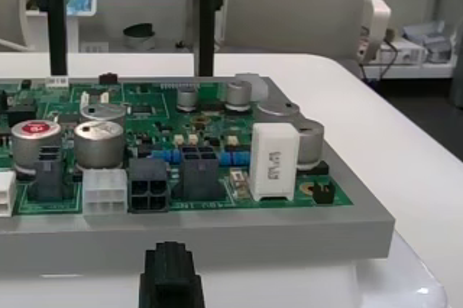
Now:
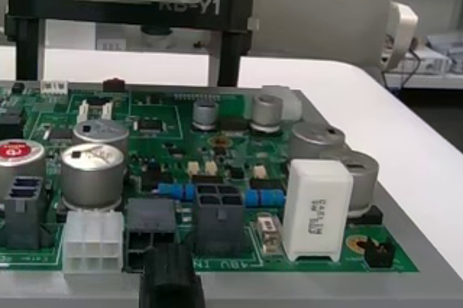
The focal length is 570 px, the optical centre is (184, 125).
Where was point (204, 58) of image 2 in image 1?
[185, 55]
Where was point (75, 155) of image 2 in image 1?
[85, 129]
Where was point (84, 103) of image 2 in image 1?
[84, 93]
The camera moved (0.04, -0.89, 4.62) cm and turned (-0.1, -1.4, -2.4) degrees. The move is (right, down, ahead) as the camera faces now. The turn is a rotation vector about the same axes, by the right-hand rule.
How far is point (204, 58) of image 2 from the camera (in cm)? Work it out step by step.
Match in image 1: (185, 55)
Lens distortion: small
With the camera's turn undone = (185, 55) rotated by (0.1, 1.4, 2.4) degrees = (202, 54)
Parallax in y = 54 - 58 = -4 px, too small to triangulate
Estimated depth ≈ 88.5 cm
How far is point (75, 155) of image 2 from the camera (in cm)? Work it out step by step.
Match in image 1: (85, 129)
Lens distortion: small
With the camera's turn undone = (85, 129) rotated by (0.1, 1.4, 2.4) degrees = (99, 124)
Parallax in y = 124 - 155 = -31 px
Pixels from centre = 124 - 125 = -1 px
Depth = (focal length × move down - pixels from centre × move ahead) / parallax = (570 × (-0.89) - (-1) × 4.62) / (-31) = (-507.3 - (-4.62)) / (-31) = -502.68 / (-31) = 16.2 cm
